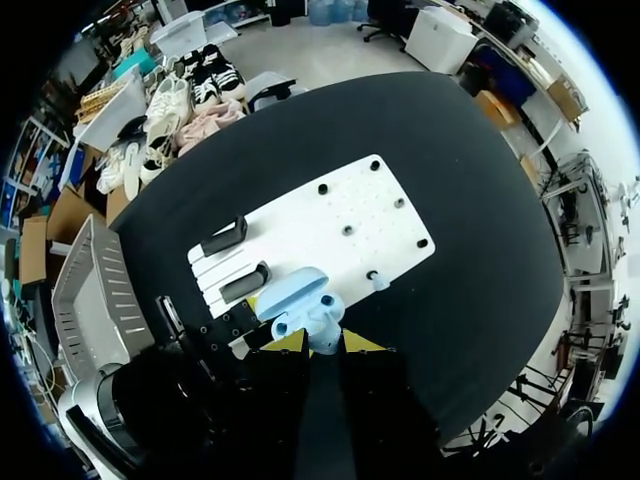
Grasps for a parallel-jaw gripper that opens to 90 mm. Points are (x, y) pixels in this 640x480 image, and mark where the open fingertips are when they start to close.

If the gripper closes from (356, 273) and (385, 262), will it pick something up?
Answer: No

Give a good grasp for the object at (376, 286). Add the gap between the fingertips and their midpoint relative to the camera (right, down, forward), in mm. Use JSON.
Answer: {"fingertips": [[368, 261], [381, 298]], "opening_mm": 46, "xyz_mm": [59, 34, 240]}

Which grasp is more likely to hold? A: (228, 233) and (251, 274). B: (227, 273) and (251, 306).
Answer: B

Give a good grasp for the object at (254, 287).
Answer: [[228, 306], [269, 254]]

